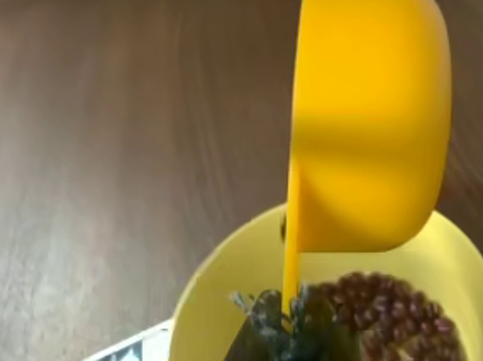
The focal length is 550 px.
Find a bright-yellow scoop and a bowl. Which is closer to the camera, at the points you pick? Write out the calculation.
Bright-yellow scoop: pixel (375, 63), depth ~ 10.1 cm
Bowl: pixel (438, 261), depth ~ 21.9 cm
Comparison: 10.1 < 21.9
Closer to the camera: bright-yellow scoop
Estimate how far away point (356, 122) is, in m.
0.098
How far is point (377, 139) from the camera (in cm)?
9.8
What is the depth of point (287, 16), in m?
0.558
